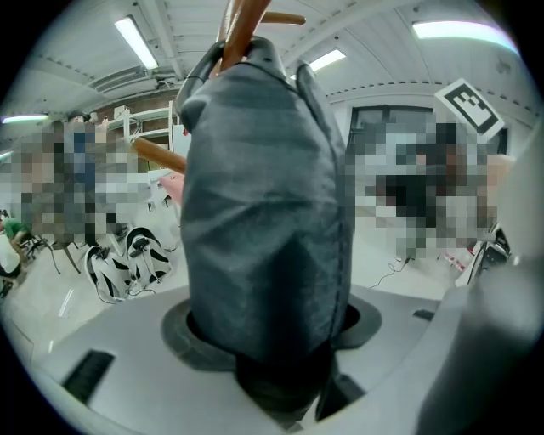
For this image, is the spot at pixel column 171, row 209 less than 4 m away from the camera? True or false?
true
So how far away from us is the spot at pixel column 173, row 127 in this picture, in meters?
1.694 m
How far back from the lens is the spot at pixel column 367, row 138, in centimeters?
235.4 cm
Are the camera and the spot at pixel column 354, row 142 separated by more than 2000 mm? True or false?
true
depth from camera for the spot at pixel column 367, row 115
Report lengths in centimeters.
222.1 cm
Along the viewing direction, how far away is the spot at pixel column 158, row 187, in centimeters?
85.6 cm
